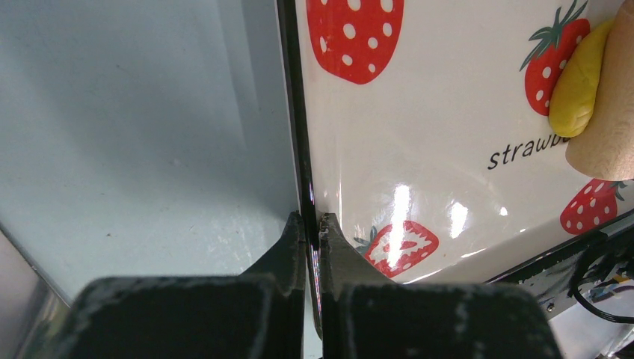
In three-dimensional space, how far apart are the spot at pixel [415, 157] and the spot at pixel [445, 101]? ~30 mm
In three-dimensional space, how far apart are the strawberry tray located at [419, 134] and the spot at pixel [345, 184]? ~43 mm
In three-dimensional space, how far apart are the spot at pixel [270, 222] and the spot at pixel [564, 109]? ~173 mm
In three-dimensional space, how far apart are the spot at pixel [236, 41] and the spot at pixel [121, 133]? ~48 mm
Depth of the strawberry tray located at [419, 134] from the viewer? ~155 mm
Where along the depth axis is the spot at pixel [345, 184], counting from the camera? ~151 mm
